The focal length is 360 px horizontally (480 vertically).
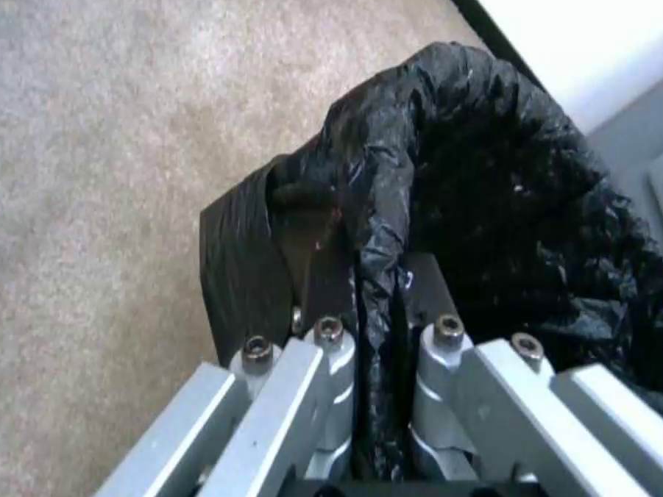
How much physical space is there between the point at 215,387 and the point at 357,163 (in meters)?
0.065

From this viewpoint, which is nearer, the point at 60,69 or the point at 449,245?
the point at 449,245

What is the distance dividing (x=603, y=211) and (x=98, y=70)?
0.441 meters

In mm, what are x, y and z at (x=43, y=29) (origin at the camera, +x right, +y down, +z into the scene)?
(-280, -160, 347)

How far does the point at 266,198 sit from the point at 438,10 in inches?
37.44

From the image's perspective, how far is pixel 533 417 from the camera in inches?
2.07

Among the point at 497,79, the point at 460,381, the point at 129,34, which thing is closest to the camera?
the point at 460,381

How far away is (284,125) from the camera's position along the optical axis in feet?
1.594

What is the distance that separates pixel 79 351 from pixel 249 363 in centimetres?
28.1

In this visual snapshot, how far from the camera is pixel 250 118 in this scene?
458mm

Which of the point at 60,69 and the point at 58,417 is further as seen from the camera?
the point at 60,69

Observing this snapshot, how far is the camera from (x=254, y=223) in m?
0.129

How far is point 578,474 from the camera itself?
4.5 centimetres

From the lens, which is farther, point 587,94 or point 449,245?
point 587,94

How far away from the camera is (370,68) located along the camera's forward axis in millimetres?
653

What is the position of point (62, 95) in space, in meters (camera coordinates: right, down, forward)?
(-0.255, -0.108, 0.338)

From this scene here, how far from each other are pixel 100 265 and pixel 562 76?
1.186 metres

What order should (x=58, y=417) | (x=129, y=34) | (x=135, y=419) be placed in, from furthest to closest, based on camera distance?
(x=129, y=34)
(x=135, y=419)
(x=58, y=417)

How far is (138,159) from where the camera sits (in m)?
0.360

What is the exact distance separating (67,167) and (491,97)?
348 mm

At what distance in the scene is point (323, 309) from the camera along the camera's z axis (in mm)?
83

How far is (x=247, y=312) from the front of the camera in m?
0.137

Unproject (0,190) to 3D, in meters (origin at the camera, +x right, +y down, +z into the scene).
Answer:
(-0.267, -0.035, 0.289)
